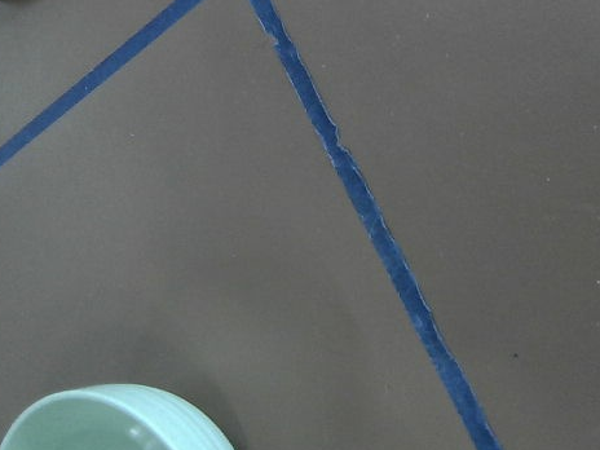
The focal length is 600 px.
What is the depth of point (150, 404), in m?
0.252
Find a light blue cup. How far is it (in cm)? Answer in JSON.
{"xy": [75, 413], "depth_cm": 26.9}
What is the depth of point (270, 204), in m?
0.280
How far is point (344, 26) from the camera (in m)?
0.265
